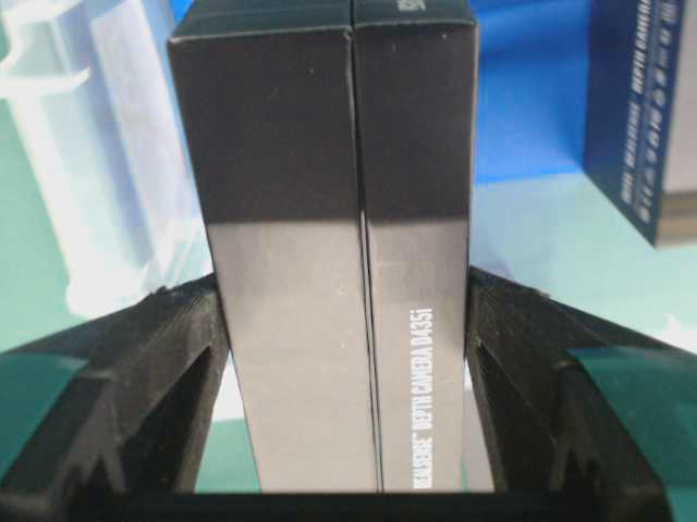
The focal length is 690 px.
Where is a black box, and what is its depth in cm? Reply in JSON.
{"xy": [415, 46], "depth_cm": 11.7}
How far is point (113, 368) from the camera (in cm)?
10.0
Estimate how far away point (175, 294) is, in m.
0.138
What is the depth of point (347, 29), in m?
0.116
